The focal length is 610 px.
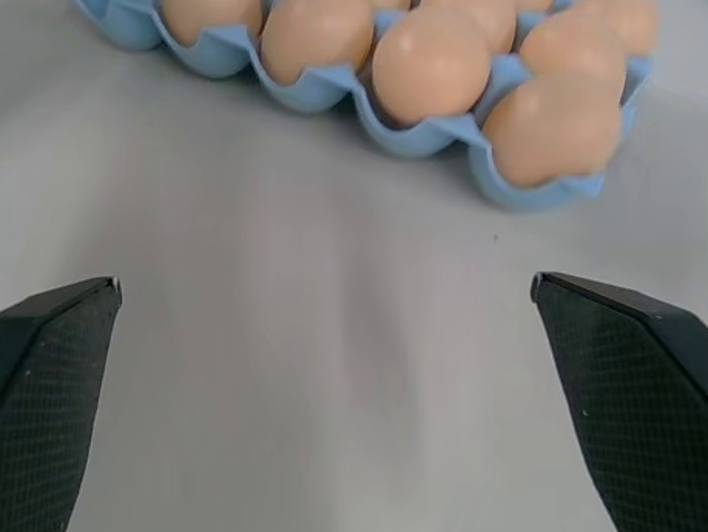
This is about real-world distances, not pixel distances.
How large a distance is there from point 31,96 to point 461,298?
0.642ft

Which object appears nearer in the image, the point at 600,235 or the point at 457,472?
the point at 457,472

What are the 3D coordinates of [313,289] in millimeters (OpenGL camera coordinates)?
(-13, -7, -198)

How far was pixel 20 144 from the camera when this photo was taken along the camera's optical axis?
0.736ft

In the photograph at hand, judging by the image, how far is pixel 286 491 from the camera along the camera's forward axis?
15.4 centimetres

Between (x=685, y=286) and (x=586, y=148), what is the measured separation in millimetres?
59

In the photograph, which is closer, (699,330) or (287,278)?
(699,330)

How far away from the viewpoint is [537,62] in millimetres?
245

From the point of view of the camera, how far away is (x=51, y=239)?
0.643 ft

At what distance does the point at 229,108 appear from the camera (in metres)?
0.258

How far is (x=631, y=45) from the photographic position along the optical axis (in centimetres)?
26.9

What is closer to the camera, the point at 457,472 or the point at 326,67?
the point at 457,472

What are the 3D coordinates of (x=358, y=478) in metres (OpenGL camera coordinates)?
(0.001, -0.054, -0.159)

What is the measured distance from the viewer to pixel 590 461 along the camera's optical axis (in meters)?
0.091

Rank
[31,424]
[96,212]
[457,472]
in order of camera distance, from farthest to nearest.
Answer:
1. [96,212]
2. [457,472]
3. [31,424]

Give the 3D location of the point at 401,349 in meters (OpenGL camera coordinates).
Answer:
(0.014, -0.025, -0.187)

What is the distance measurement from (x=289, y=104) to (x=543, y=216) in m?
0.109

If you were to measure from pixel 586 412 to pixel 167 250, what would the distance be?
14.8 centimetres

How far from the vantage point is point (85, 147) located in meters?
0.229

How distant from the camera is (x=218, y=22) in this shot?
0.791 ft

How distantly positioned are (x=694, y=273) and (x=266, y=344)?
0.509 feet

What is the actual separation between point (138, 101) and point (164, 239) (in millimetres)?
85

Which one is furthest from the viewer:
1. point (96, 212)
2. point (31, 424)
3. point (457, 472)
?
point (96, 212)
